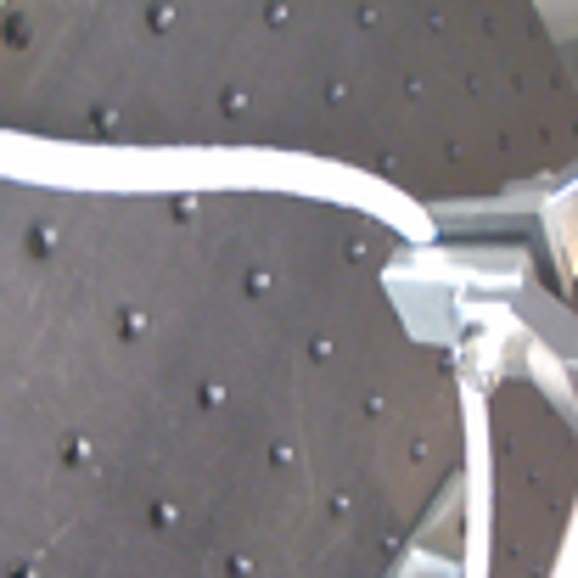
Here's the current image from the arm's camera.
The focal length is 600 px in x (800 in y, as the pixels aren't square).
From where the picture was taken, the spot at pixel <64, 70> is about 0.117 m away.
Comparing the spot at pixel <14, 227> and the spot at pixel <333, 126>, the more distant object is the spot at pixel <333, 126>.
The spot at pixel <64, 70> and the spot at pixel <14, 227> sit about 0.027 m from each other.
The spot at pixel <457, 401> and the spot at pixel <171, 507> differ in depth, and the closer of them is the spot at pixel <171, 507>.
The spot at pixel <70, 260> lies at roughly 0.118 m from the camera.
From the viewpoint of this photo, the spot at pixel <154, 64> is 0.129 m away.
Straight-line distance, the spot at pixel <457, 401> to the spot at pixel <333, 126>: 0.081 m.
